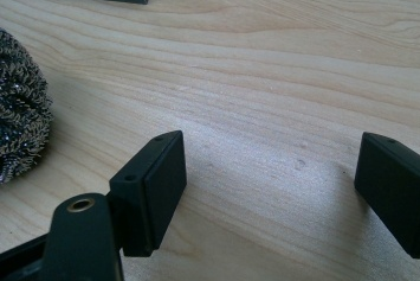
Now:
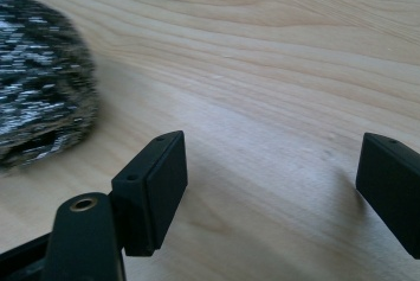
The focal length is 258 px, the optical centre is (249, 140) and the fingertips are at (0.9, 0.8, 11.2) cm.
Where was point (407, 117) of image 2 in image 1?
[380, 119]
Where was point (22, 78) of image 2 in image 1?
out of view
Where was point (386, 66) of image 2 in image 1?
[356, 68]
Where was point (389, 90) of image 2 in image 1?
[361, 92]
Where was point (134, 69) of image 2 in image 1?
[94, 84]
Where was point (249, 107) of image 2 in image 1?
[218, 118]
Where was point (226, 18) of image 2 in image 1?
[192, 26]
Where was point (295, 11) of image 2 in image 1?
[262, 16]
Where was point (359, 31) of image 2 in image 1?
[328, 33]
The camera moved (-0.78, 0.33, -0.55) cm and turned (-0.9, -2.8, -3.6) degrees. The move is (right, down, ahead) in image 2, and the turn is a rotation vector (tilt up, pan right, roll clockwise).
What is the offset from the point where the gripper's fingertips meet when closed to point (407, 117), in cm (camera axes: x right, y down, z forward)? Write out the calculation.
Same point in image 1: (380, 119)
Lens distortion: small
Without the rotation = (380, 119) rotated by (0.9, 2.8, 3.6) degrees = (398, 123)
Shift in x = 398 - 407 = -9 px, too small to triangulate
Estimated depth ~ 12.1 cm
Right of the camera = (x - centre x) * depth / focal length = (407 - 249) * 12.1 / 258 = 7.4 cm
Down from the camera = (y - centre y) * depth / focal length = (117 - 140) * 12.1 / 258 = -1.1 cm
From the fingertips = (right, down, depth) - fingertips = (7.4, -1.1, 12.1) - (0.9, 0.8, 11.2) = (6.5, -1.9, 0.9) cm
Between the fingers? no
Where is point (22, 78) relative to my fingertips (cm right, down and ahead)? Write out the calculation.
Same point in image 1: out of view, so can't triangulate
Estimated depth ~ 8.4 cm
Right of the camera = (x - centre x) * depth / focal length = (22 - 249) * 8.4 / 258 = -7.4 cm
Down from the camera = (y - centre y) * depth / focal length = (78 - 140) * 8.4 / 258 = -2.0 cm
From the fingertips = (right, down, depth) - fingertips = (-7.4, -2.0, 8.4) - (0.9, 0.8, 11.2) = (-8.3, -2.8, -2.8) cm
Between the fingers? no
